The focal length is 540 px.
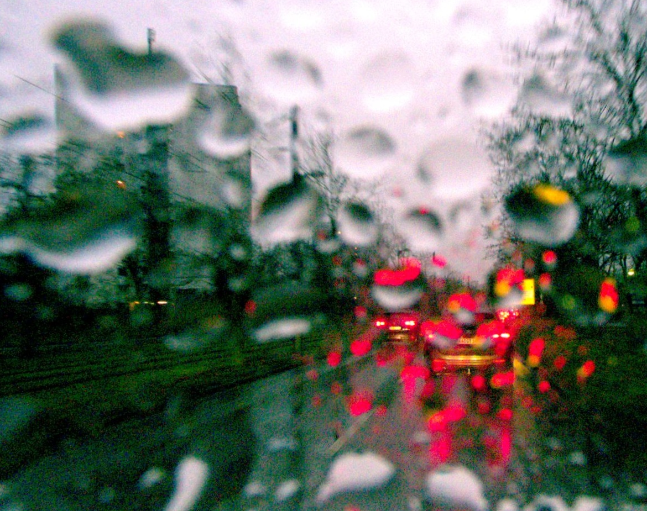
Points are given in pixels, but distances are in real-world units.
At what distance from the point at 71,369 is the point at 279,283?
2157 inches

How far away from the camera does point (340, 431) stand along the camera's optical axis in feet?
22.4

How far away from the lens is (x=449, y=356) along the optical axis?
980cm

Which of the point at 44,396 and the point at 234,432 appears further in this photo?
the point at 234,432

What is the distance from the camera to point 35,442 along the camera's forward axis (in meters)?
6.80

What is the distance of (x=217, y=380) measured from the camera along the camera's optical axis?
453 inches

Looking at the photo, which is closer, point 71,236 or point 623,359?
point 623,359

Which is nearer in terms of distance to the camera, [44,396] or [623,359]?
[44,396]

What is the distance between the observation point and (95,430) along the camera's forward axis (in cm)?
762

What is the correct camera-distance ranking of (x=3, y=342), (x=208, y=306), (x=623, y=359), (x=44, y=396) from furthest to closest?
1. (x=208, y=306)
2. (x=3, y=342)
3. (x=623, y=359)
4. (x=44, y=396)

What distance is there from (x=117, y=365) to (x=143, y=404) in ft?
28.5

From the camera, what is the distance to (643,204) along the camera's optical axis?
16.3m

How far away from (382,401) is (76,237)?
154ft

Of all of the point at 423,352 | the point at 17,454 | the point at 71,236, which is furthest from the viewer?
the point at 71,236

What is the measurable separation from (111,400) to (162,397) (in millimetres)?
728

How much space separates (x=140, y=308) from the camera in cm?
4805

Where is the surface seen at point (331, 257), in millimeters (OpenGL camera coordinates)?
(583, -75, -24175)

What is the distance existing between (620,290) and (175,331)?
45902 mm

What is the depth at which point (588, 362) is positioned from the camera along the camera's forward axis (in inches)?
478

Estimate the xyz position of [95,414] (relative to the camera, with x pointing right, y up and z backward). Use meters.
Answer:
(-2.97, -2.17, -8.06)

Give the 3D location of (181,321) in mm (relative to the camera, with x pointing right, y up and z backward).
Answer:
(-11843, -5972, -51633)

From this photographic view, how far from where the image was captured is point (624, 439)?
5.13m

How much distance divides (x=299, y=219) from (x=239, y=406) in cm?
712
